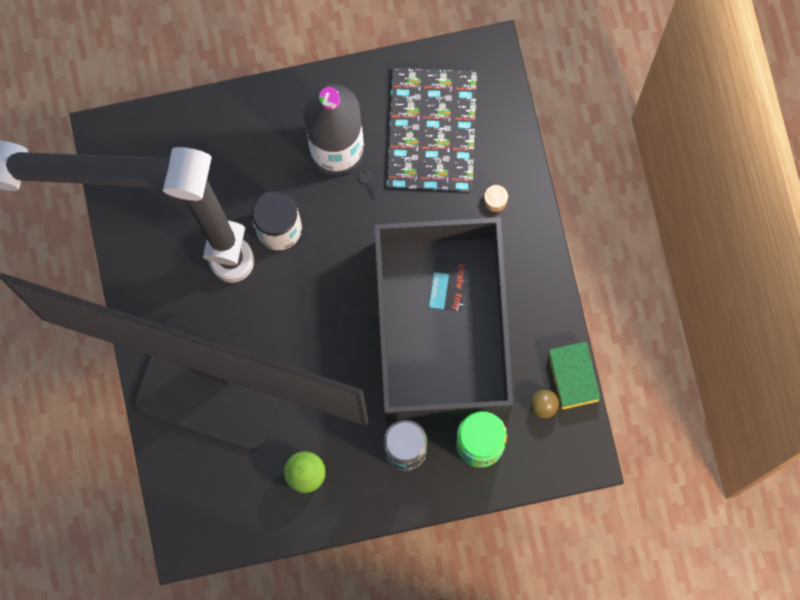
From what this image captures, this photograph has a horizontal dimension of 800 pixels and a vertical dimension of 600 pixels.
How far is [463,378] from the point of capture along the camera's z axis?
3256 mm

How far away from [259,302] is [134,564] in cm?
97.9

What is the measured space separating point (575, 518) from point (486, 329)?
2.980 ft

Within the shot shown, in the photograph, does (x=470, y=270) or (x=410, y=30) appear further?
(x=410, y=30)

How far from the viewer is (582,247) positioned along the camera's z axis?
4169mm

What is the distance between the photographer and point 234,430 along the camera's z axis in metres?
3.236

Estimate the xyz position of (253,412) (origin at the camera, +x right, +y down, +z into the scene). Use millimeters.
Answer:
(-236, 181, 3242)

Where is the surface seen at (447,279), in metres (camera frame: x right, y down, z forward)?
(0.078, -0.033, 3.287)

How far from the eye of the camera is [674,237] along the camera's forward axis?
400.7cm

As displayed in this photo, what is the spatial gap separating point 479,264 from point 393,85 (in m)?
0.334

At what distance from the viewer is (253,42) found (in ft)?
13.974

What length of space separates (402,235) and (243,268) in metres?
0.264

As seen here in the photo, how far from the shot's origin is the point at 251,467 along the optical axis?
323.5 centimetres

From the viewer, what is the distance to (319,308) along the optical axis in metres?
3.283

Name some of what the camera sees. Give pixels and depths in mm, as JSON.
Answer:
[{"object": "can", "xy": [276, 220], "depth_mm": 3199}, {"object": "sponge", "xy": [574, 375], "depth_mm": 3228}]

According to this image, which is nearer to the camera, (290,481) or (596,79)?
(290,481)

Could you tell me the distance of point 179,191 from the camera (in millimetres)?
2729

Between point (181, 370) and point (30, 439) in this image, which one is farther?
point (30, 439)
